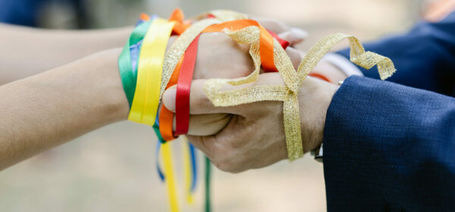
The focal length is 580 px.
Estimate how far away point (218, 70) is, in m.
0.541
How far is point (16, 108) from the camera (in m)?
0.496
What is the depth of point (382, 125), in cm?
49.2
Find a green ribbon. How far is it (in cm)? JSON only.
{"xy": [127, 60], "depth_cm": 53.3}
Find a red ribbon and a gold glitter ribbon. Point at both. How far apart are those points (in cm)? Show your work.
Red ribbon: at (185, 88), depth ≈ 50.4 cm
Gold glitter ribbon: at (287, 78), depth ≈ 51.4 cm
Offset across the image ≈ 9.0 cm
Depth offset = 51.4 - 50.4 = 1.0 cm
Straight-line distance = sqrt(offset across the image^2 + depth offset^2) = sqrt(9.0^2 + 1.0^2) = 9.1 cm
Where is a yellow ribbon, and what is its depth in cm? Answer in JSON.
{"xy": [150, 73], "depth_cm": 52.0}
